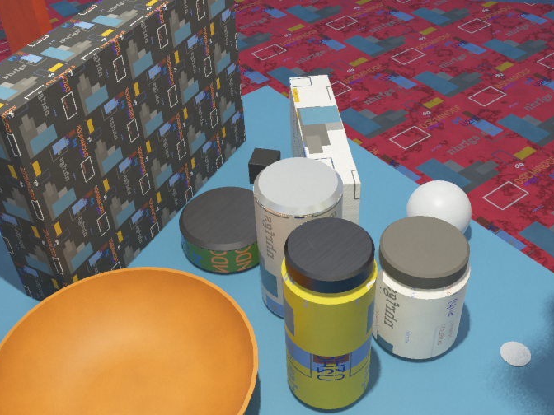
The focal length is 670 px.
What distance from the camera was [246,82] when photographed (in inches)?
93.82

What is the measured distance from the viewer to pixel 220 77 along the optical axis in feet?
2.149

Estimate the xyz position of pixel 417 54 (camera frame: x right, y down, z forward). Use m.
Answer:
(0.518, -0.564, 2.484)

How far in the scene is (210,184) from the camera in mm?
688

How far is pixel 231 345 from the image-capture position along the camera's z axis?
0.504 metres

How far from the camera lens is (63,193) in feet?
1.637

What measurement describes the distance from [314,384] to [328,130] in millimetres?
233

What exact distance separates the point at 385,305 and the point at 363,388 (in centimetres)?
6.2

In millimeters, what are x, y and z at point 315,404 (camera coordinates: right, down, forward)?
(27, 140, 480)

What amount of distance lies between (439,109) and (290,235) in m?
1.886

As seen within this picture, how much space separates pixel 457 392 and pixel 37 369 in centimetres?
31.0

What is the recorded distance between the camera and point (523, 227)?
1.770 m

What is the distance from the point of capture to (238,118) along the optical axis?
2.337 feet

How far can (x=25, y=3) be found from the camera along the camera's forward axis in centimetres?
174.8

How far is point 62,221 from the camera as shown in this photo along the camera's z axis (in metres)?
0.507

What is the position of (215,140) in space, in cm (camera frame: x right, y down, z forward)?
(-6.2, -6.8, 68.1)

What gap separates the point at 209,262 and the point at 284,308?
0.509ft
